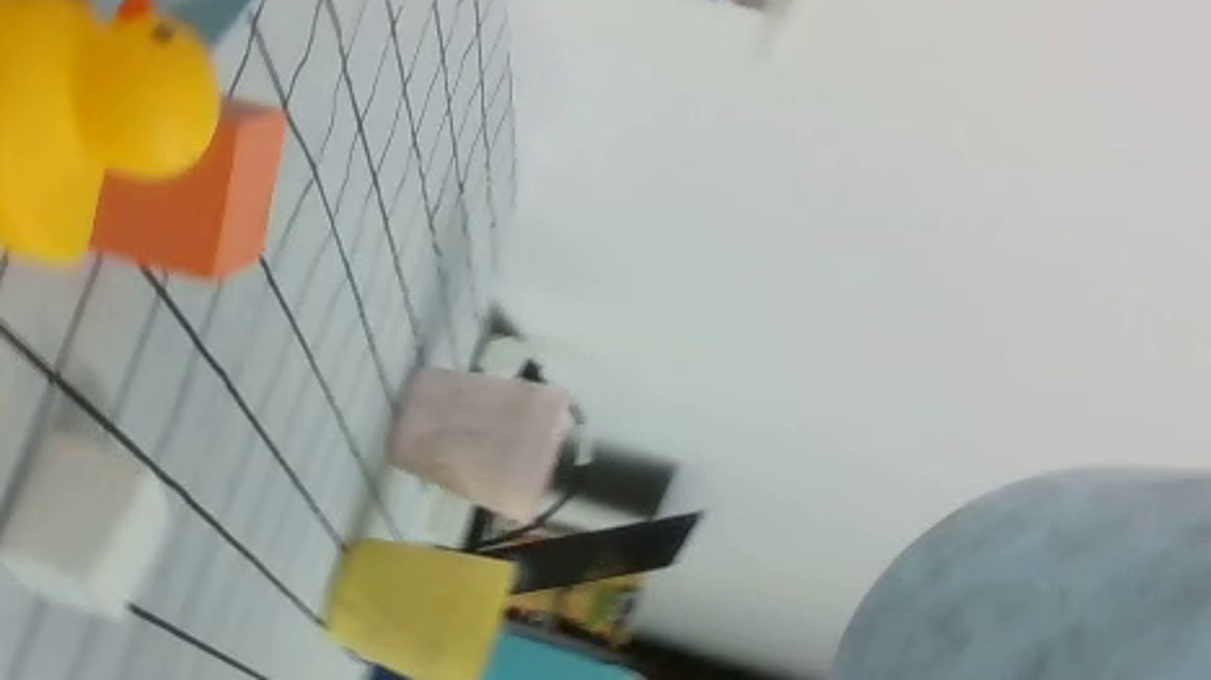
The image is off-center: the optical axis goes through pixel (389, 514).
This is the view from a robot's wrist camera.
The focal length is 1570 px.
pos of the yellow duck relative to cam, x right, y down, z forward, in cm (-5.9, -7.6, 28.5)
